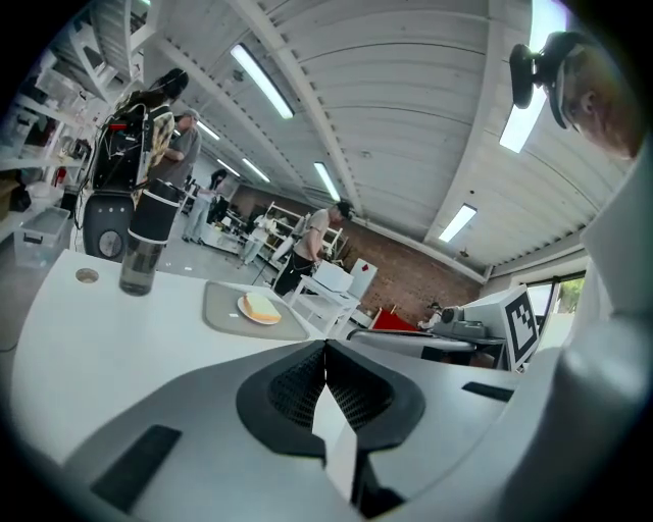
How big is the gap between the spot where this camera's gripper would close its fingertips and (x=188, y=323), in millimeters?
370

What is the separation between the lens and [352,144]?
2.185 metres

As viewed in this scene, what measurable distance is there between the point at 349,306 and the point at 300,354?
61.86 inches

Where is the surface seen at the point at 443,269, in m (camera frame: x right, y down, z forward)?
(3.044, 0.193, 3.434)

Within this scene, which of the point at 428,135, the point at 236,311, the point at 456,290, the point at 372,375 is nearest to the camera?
the point at 372,375

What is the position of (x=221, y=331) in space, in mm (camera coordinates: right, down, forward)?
(-257, 173, 322)

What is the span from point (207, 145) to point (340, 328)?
7.368m

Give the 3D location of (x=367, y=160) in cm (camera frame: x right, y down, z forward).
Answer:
(74.1, -179.6, 238.3)

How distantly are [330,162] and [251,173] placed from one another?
152.46 inches

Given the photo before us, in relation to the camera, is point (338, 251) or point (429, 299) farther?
point (338, 251)

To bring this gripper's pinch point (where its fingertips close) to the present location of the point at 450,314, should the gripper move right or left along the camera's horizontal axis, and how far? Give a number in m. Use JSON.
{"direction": "right", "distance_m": 0.135}

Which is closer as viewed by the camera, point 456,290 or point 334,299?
point 334,299

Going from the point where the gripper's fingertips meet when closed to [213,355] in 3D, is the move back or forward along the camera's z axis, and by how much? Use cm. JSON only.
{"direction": "forward", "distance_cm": 13.6}

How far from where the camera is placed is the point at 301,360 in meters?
0.076

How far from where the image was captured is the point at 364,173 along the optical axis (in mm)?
2787

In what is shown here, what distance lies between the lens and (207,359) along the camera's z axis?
0.228m

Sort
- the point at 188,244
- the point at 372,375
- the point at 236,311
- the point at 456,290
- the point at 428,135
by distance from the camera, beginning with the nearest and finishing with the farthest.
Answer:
the point at 372,375, the point at 236,311, the point at 428,135, the point at 188,244, the point at 456,290

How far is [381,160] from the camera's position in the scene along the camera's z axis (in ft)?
7.311

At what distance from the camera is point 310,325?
0.654 meters

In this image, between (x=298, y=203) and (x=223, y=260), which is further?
(x=298, y=203)

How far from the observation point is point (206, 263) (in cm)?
230.1

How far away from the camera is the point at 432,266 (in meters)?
3.558

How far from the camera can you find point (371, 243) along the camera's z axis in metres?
4.238

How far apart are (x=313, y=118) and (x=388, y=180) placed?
1701 mm

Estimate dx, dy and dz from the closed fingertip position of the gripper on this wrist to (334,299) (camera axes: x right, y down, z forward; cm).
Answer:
(7.6, 31.5, 139.5)

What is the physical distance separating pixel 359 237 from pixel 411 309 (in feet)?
7.961

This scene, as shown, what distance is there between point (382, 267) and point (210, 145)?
747.1 centimetres
